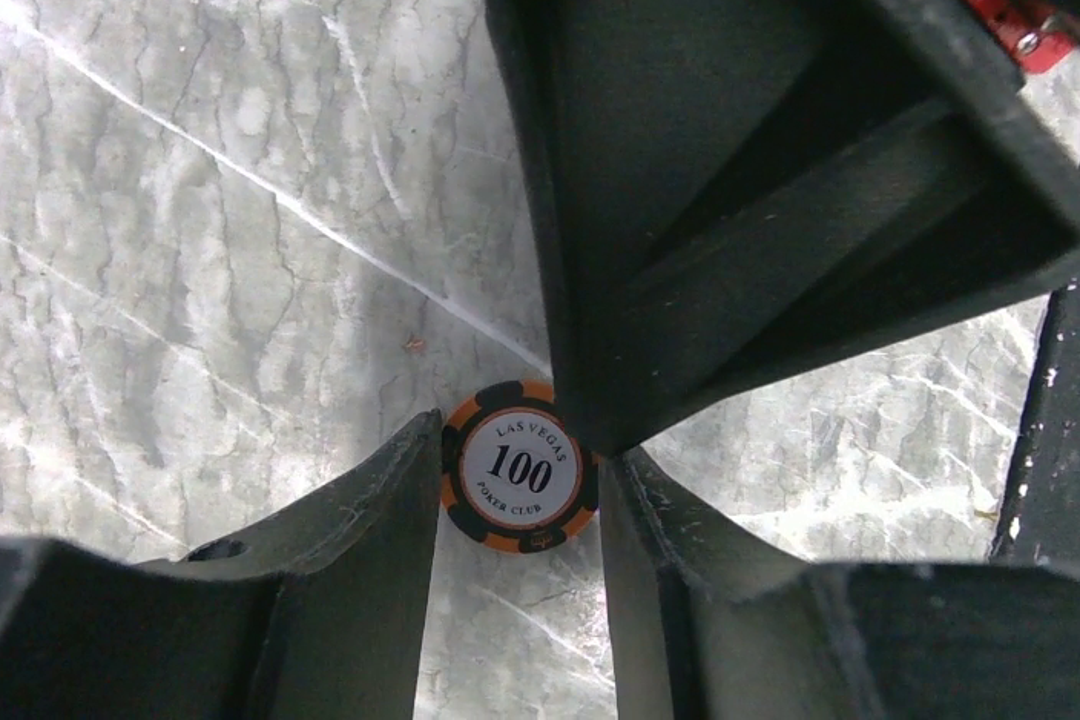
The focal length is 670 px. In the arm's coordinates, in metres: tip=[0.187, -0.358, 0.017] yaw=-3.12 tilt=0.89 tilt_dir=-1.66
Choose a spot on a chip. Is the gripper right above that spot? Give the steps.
Chip: pixel (517, 467)
Going straight down, the gripper lands at: (523, 432)
Gap right in the picture ≈ -0.001 m
Gap up in the picture ≈ -0.008 m
Picture right, in the arm's axes = (cos(yaw), sin(yaw)) = (cos(-3.12), sin(-3.12)) = (-1.000, -0.022)
Picture up, in the arm's axes = (-sin(yaw), cos(yaw)) = (0.022, -1.000)
Move = gap right × picture right + gap up × picture up = -0.001 × (-1.000, -0.022) + (-0.008) × (0.022, -1.000) = (0.001, 0.008) m
Target = tip + move = (0.187, -0.358) + (0.001, 0.008) = (0.188, -0.350) m
Length of the move = √(0.001² + 0.008²) = 0.008 m
Lined up (within 0.02 m)? 0.008 < 0.02, so yes
